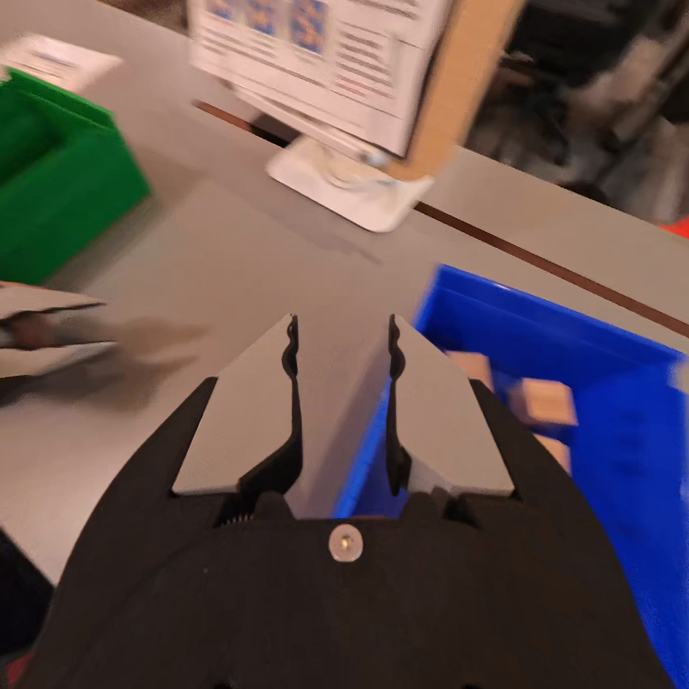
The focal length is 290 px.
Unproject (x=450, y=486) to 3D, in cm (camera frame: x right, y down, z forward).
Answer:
(2.3, 3.1, 6.3)

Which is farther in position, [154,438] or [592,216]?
[592,216]

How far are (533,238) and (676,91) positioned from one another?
172.0 cm

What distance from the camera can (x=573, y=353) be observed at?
28.3 centimetres

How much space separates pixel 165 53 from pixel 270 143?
0.372m

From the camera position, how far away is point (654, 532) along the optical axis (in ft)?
0.670

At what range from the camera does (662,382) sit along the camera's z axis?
24.3cm

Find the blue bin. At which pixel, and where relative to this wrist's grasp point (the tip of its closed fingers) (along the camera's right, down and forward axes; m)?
[630, 447], offset (0.243, 0.102, 0.093)

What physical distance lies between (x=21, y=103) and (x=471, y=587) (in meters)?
0.717

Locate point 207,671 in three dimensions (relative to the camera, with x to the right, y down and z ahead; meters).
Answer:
(-0.018, 0.042, 0.037)

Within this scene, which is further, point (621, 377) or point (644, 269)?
point (644, 269)

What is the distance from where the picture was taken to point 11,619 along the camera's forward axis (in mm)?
295

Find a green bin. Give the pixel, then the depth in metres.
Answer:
(63, 179), 0.337 metres

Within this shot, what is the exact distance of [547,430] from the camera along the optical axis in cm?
30.6

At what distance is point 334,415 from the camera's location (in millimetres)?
315

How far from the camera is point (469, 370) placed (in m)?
0.293

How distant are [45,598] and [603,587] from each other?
0.538m

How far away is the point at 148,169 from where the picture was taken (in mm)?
463
